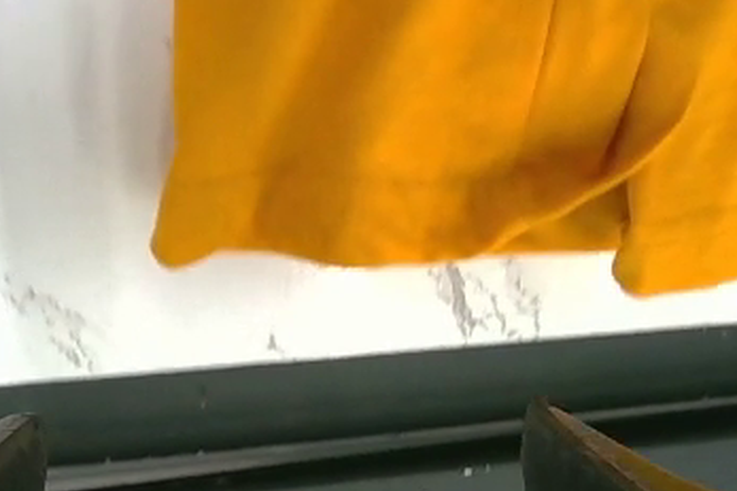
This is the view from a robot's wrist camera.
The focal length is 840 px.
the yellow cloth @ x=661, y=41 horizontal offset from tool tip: Right 3.4 inches.
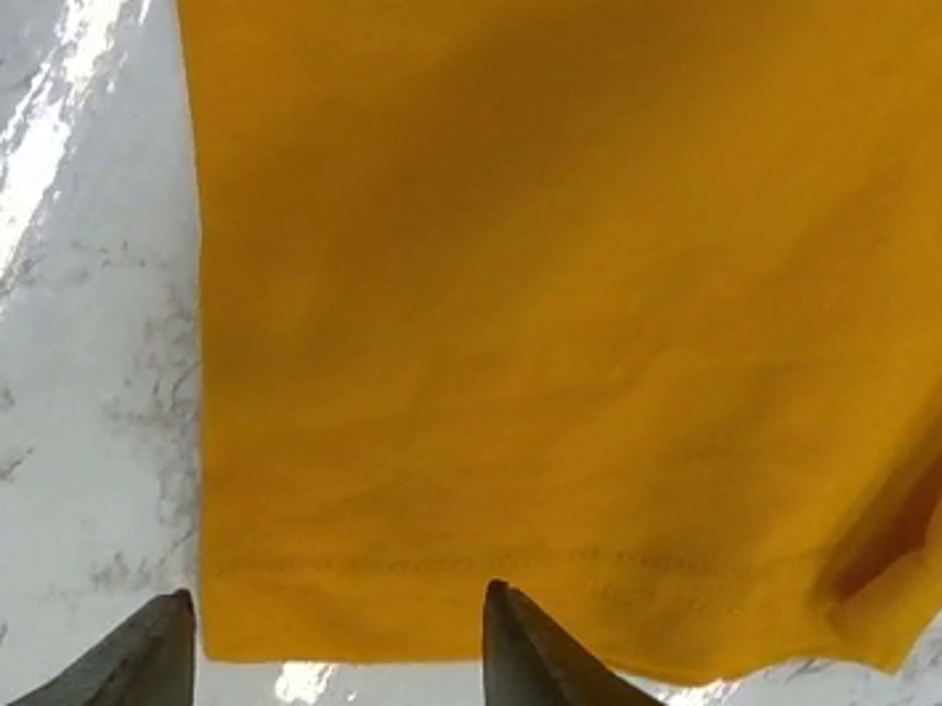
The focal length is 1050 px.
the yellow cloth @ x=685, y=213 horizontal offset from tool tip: Right 2.2 inches.
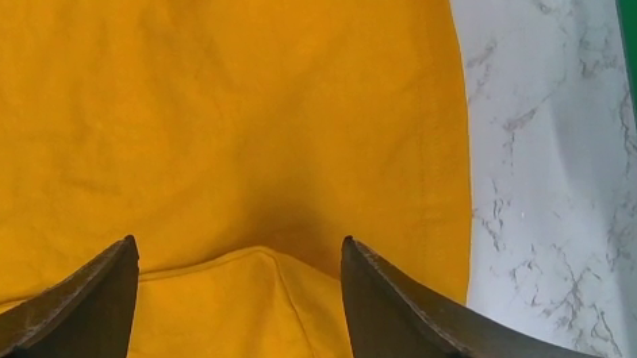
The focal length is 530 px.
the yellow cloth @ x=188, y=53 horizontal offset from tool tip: Left 0.9 inches.
